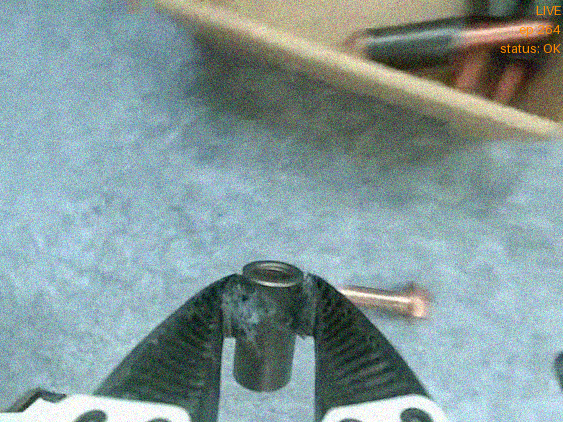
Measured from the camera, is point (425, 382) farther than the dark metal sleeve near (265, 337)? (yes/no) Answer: Yes
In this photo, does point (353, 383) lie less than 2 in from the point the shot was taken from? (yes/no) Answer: No
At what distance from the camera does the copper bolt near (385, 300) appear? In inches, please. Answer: 7.7
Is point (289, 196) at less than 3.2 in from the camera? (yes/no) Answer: No
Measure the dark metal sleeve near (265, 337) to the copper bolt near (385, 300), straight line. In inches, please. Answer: 4.1
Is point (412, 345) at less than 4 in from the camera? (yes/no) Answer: No
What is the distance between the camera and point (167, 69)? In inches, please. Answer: 7.5
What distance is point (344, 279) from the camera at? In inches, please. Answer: 8.0
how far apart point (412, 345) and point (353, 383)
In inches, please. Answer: 5.4
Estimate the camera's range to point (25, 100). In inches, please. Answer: 8.0
